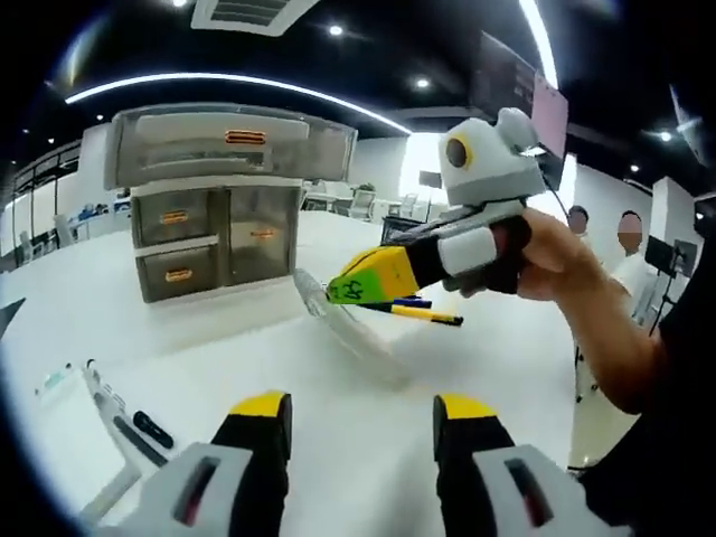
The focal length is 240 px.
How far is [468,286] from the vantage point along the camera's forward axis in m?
0.164

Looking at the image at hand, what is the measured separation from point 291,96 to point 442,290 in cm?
498.8

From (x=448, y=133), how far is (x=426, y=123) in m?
5.447

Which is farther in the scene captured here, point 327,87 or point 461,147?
point 327,87

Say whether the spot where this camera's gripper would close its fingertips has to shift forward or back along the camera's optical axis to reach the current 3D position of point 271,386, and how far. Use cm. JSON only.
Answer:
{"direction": "forward", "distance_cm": 3.2}

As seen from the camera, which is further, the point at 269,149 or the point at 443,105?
the point at 443,105

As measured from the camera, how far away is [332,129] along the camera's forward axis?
7.17 inches

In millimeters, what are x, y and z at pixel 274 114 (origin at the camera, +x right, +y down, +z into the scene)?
(-70, -135, 142)

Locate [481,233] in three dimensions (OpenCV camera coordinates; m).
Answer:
(0.063, -0.027, 0.113)

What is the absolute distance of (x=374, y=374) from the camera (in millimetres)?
188

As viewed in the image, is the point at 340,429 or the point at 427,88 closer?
the point at 340,429

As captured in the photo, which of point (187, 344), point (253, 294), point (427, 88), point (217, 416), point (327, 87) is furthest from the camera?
point (327, 87)

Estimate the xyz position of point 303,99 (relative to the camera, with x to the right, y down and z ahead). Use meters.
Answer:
(-1.180, -3.693, 3.520)

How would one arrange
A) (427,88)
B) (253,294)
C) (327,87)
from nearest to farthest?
1. (253,294)
2. (427,88)
3. (327,87)

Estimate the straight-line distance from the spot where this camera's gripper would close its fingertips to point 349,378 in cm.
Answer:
6.1

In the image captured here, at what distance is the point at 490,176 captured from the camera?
0.419 feet

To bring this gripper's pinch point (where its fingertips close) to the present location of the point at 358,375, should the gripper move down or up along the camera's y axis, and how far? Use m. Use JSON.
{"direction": "down", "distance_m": 0.025}

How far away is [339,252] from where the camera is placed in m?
0.522

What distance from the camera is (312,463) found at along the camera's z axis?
0.106 meters

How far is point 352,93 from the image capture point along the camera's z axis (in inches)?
130.25

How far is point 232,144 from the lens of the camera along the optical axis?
0.131m

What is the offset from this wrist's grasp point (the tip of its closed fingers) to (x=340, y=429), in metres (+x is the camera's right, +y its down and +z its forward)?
(-0.012, 0.044, 0.009)

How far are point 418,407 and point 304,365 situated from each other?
0.099m

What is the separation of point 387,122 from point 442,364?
18.040 ft

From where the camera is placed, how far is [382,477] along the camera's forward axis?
102 millimetres

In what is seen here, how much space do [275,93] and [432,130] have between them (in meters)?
3.444

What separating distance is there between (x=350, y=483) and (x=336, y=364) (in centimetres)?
10.7
